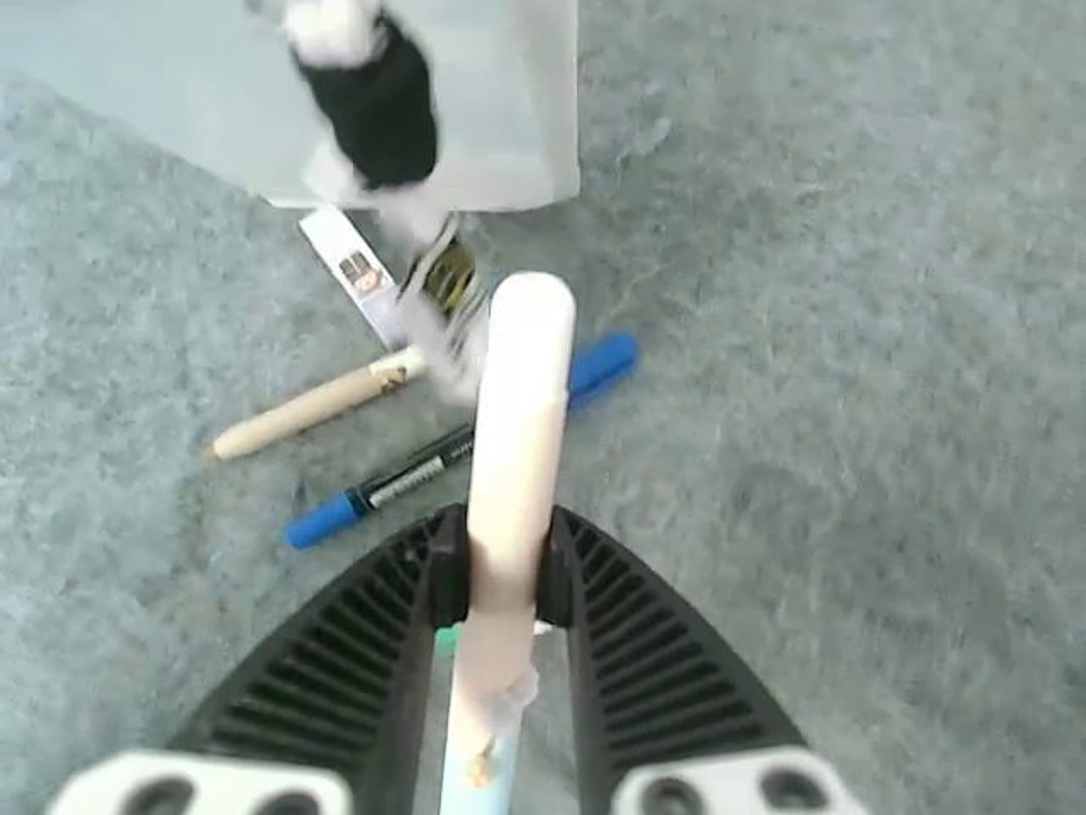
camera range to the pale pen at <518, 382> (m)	0.121
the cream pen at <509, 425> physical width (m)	0.014
